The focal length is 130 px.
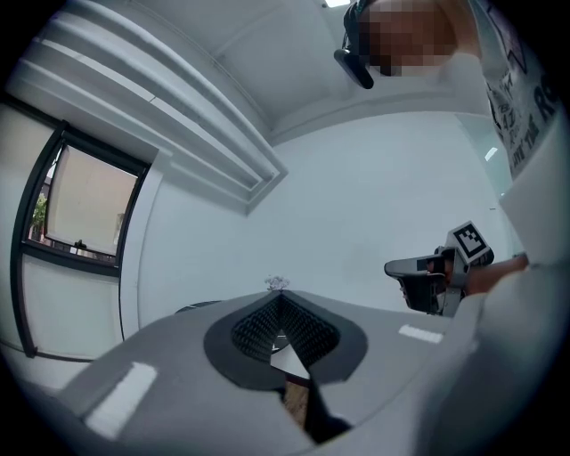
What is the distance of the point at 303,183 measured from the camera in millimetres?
1260

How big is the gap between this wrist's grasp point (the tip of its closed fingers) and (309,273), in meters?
0.97

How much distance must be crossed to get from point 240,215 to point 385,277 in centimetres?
144.3

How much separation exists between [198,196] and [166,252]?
0.52 metres

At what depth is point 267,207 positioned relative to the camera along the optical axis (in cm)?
141.4

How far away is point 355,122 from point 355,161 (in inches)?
22.75

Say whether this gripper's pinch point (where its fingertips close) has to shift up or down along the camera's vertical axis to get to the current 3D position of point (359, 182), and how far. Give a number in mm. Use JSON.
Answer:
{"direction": "up", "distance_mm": 412}

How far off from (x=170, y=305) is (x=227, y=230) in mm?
819

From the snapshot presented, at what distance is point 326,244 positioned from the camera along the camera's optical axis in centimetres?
99.9

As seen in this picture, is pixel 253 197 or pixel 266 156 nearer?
pixel 266 156

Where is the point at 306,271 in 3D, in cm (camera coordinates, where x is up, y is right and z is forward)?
(-35.8, 18.4, 102.0)

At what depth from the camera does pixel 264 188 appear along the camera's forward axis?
1514 mm

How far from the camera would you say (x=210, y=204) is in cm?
114.0

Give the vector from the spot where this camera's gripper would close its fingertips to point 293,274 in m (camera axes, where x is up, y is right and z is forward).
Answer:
(-0.350, 0.074, 0.957)

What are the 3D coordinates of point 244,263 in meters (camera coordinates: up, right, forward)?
(-0.396, -0.413, 1.366)

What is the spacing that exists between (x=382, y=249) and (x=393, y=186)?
495 millimetres

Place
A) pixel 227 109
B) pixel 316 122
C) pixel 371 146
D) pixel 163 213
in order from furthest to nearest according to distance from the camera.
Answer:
pixel 316 122
pixel 371 146
pixel 163 213
pixel 227 109

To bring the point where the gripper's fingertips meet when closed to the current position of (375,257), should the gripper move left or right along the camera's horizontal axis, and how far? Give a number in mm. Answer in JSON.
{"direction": "right", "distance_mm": 619}

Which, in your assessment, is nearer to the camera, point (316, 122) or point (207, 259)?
point (207, 259)

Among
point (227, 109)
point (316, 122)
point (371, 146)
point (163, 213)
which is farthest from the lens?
point (316, 122)

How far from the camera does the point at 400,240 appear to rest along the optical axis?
2.430 ft

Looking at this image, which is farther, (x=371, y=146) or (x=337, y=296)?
(x=371, y=146)

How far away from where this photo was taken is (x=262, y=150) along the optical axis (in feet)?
3.50

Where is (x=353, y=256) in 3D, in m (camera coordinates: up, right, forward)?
(-0.215, 0.494, 0.879)

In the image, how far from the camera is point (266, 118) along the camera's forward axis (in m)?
1.82

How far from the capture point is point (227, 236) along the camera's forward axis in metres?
1.28

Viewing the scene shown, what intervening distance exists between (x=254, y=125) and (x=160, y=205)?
1627mm
